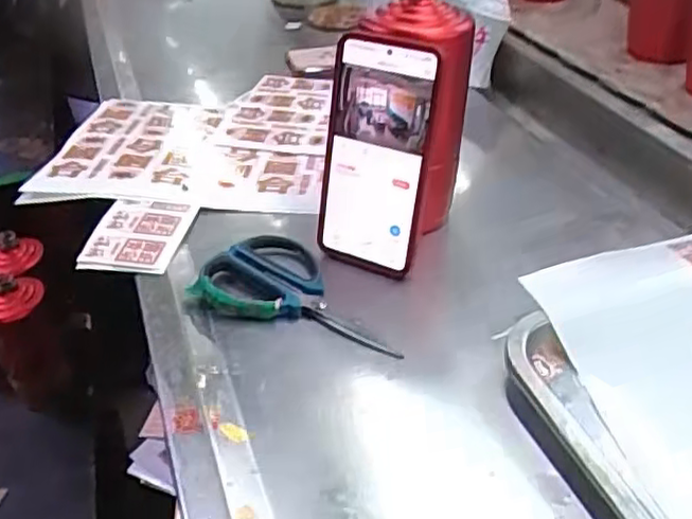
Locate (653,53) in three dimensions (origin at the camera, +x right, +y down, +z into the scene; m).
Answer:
(0.385, -0.258, 0.896)

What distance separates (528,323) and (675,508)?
9.35 inches

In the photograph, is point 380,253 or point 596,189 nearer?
point 380,253

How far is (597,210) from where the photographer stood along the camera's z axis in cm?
63.0

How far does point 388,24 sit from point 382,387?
0.273 metres

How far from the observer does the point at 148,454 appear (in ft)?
2.419

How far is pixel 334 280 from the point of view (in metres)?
0.569

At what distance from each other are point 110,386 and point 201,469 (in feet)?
2.628

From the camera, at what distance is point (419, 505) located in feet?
1.245

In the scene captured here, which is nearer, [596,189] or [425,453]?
[425,453]

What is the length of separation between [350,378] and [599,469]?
0.521ft

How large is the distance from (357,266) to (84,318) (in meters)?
0.665

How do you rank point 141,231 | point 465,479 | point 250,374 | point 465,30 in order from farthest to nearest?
point 141,231, point 465,30, point 250,374, point 465,479

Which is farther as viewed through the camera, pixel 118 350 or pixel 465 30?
pixel 118 350

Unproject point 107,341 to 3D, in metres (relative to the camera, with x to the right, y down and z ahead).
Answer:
(-0.369, 0.127, 1.105)

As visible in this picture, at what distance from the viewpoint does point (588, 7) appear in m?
1.045

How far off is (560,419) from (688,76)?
547 mm

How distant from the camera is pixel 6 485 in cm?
85.7

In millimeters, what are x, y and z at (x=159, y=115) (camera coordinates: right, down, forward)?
(-204, -157, 783)

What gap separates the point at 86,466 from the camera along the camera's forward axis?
0.844 meters

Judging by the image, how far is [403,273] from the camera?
54.2 cm

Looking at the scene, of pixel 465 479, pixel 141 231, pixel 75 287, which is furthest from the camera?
pixel 75 287

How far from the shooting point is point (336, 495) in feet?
1.264
